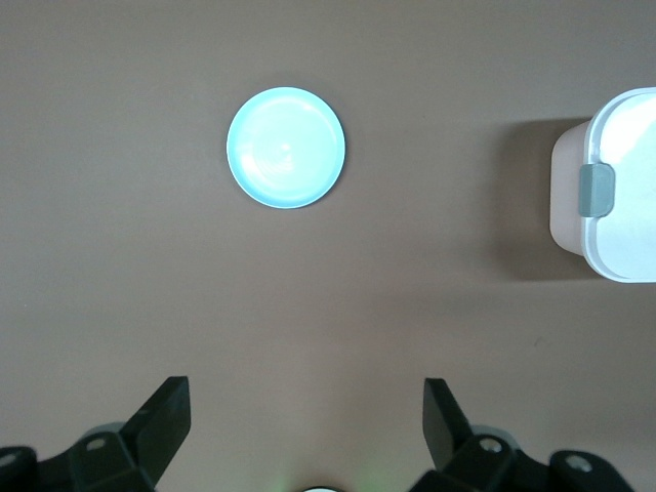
- Is the breadth of the blue plate located at x=287, y=148 smaller than 8 cm?
- no
- Is the blue plate located at x=287, y=148 nearer to the camera than the box located at x=615, y=196, or the other way round?
- That would be the box.
